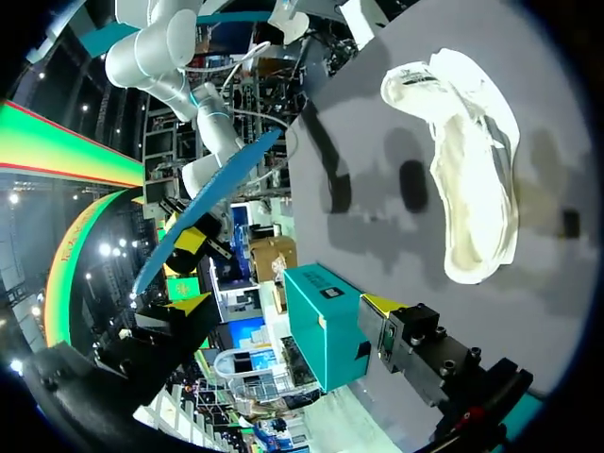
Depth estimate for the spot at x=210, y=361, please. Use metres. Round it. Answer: I'd say 5.75 m.
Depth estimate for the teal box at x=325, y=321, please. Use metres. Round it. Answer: I'd say 0.40 m.
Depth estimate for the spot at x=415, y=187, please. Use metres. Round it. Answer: I'd say 0.30 m.
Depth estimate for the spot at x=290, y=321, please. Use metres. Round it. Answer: I'd say 0.76 m.
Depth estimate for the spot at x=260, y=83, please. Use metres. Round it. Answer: I'd say 2.29 m.
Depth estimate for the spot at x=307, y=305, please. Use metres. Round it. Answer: I'd say 0.78 m.
